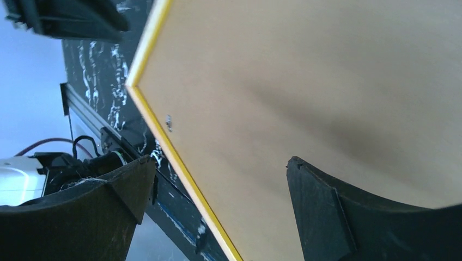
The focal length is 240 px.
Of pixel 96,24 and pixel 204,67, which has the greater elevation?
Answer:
Pixel 96,24.
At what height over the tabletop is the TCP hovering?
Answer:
3.4 inches.
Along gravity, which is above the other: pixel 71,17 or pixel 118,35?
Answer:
Pixel 71,17.
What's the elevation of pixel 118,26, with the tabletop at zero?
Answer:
1.2 inches.
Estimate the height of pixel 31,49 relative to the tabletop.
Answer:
1.1 inches.
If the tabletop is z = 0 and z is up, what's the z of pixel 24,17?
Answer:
4.3 inches.
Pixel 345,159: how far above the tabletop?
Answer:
0.0 inches.
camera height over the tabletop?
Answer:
7.4 inches.
